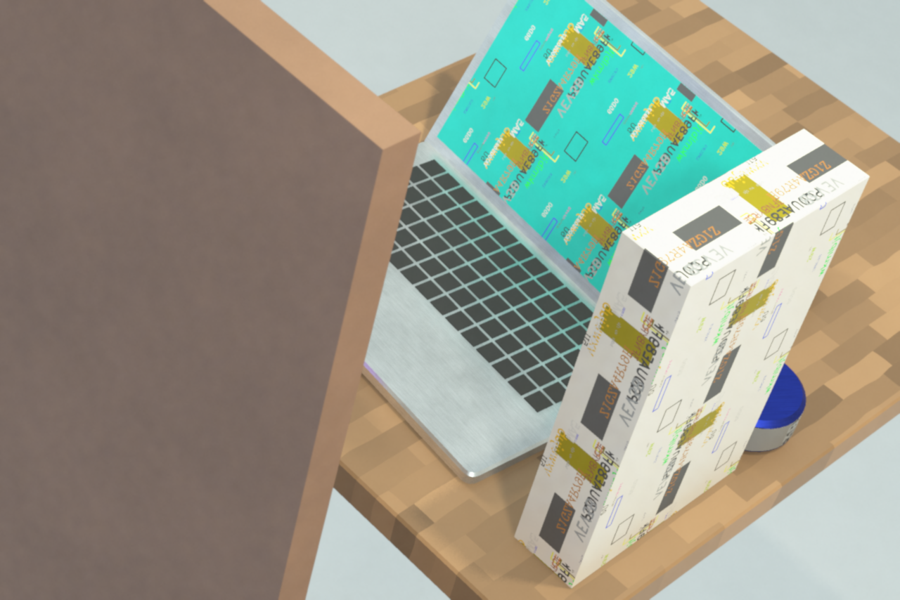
### What's the straight distance from the laptop seen at (x=533, y=220) over to the box seen at (x=685, y=350)?
1.3 ft.

### Depth difference? the box seen at (x=685, y=350) vs. the point at (x=133, y=588).
0.7 ft.

### how far between the point at (x=133, y=588) and the point at (x=782, y=375)
2.1 ft.

### Looking at this photo, is the laptop seen at (x=533, y=220) or the point at (x=498, y=7) farther from where the picture was taken?
The point at (x=498, y=7).

